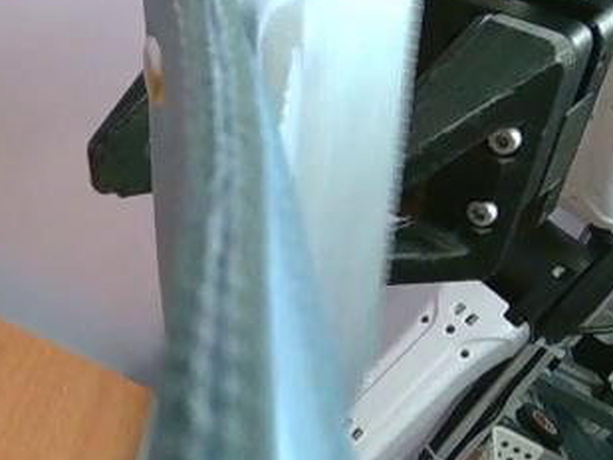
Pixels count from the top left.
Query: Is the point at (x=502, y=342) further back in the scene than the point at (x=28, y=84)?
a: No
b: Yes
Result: a: No
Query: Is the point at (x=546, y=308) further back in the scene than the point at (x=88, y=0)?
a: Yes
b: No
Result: b: No
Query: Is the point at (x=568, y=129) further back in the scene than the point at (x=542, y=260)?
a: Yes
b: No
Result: b: No
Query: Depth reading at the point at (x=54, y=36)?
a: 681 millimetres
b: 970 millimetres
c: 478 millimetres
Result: a: 681 millimetres
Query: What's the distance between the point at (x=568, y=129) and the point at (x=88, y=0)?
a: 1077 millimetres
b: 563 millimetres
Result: b: 563 millimetres
